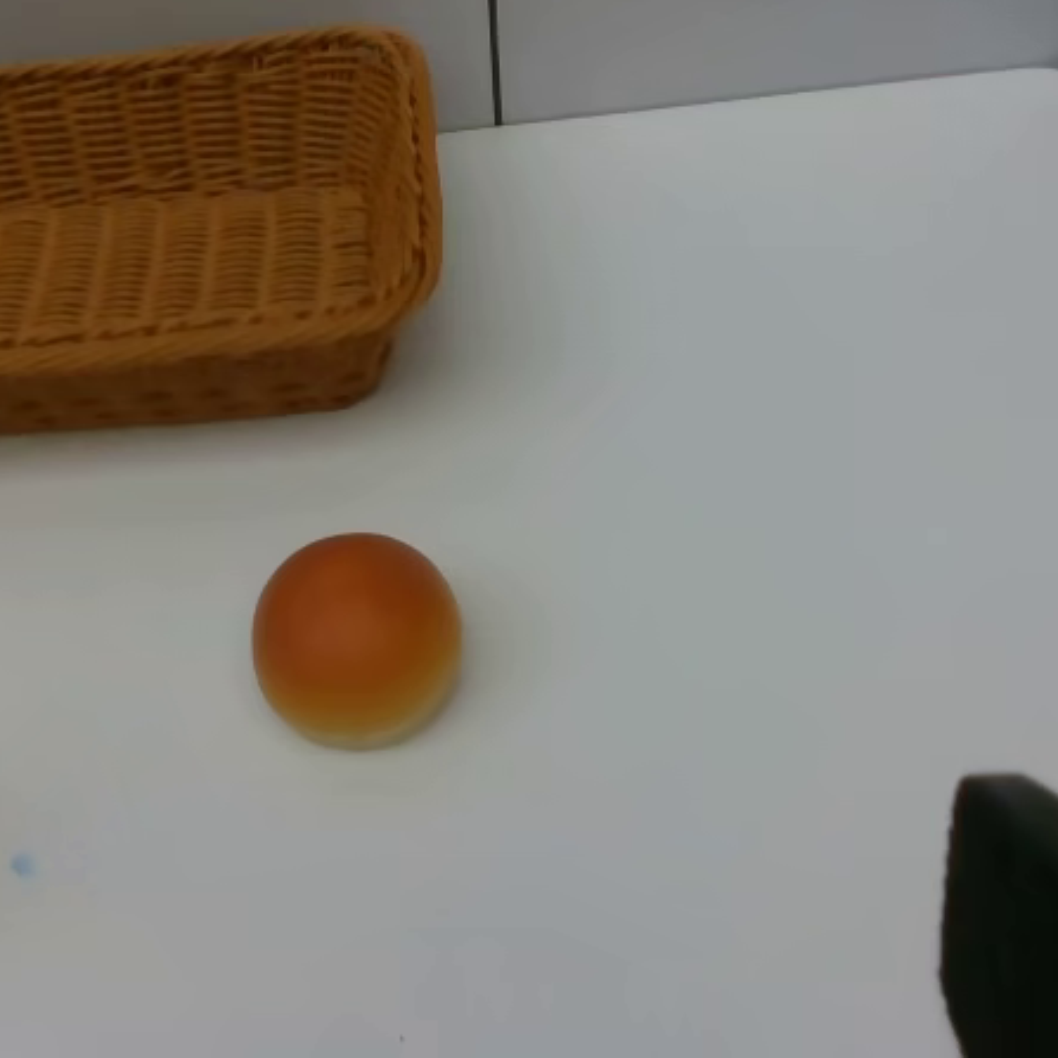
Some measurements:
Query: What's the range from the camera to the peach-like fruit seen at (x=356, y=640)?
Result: roughly 16 inches
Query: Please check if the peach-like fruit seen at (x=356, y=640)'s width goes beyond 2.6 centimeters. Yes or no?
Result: yes
